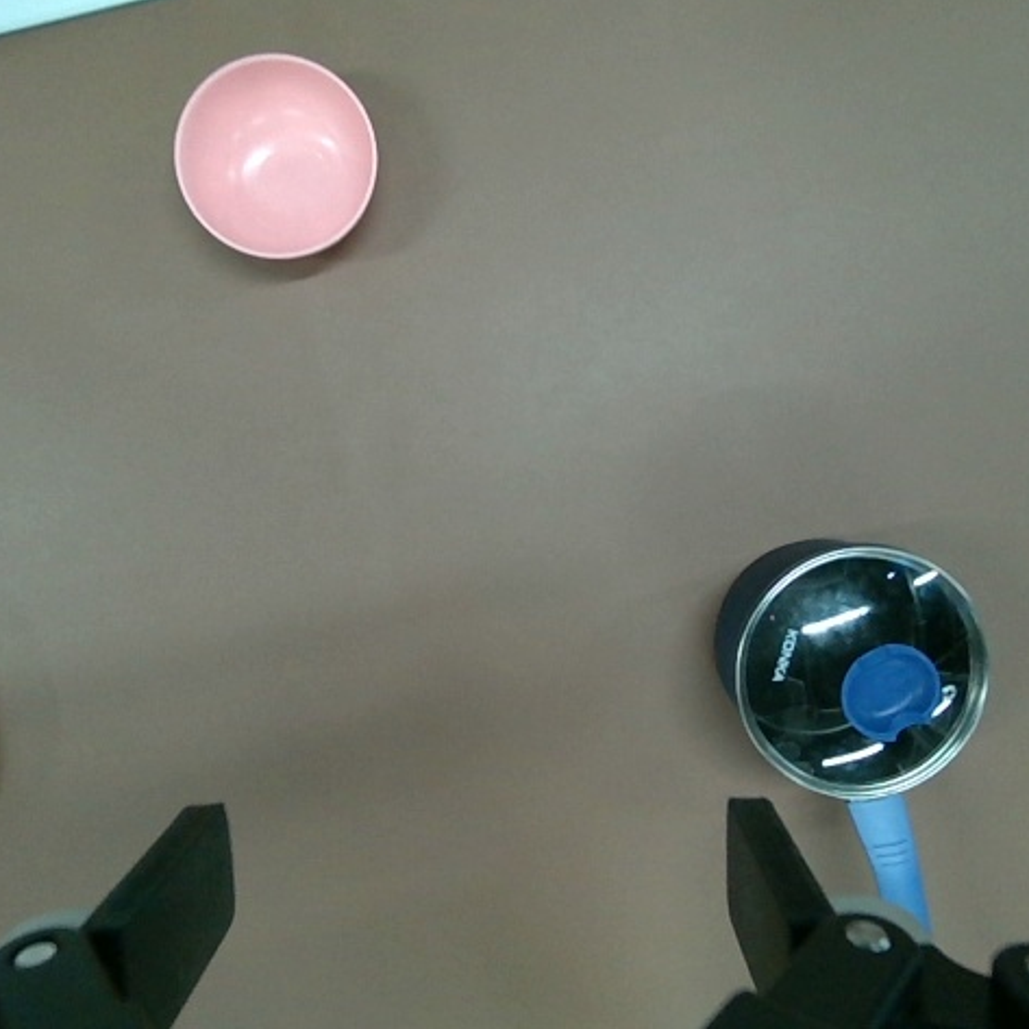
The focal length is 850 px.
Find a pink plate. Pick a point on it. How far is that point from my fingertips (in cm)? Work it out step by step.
Where the fingertips would meet: pixel (480, 816), depth ≈ 16.4 cm
Pink plate: pixel (277, 142), depth ≈ 59.4 cm
Ahead = object depth - fingertip depth = 59.4 - 16.4 = 43.0 cm
Right of the fingertips ≈ -17.3 cm
Down from the fingertips ≈ -32.1 cm
Total distance = √(ahead² + right² + down²) = √(43.0² + (-17.3)² + (-32.1)²) = 56.4 cm
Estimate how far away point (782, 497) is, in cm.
63.7
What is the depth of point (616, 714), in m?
0.648
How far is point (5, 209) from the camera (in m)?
0.614
